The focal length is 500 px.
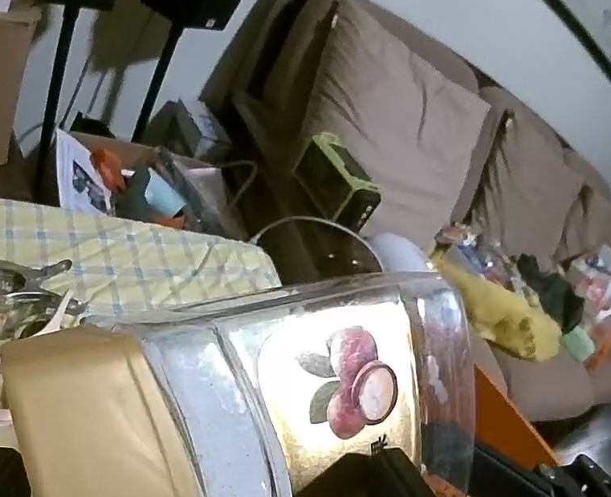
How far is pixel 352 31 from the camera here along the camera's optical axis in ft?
3.354

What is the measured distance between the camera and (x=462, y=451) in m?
0.136

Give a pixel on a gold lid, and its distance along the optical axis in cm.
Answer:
[113, 495], 7.9 cm

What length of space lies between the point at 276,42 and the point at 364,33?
0.746 feet

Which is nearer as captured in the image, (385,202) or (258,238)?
(258,238)

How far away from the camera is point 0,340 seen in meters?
0.288

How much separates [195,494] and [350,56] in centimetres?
105.8

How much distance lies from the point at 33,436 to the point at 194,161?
90.1 centimetres

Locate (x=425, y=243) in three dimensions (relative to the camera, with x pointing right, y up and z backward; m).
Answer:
(0.308, 0.018, -1.246)

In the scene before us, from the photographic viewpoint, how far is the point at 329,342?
11.4cm

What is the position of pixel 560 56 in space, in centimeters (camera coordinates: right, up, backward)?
(100.0, 74.4, -160.8)

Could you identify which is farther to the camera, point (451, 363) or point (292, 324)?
point (451, 363)

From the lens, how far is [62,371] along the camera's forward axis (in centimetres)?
8.0

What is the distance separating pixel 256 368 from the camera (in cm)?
10.2

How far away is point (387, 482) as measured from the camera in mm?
100

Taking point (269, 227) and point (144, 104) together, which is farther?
point (144, 104)

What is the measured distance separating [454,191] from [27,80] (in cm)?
110.6

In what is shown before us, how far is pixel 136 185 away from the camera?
2.625 ft

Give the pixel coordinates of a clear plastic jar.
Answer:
[282, 415]
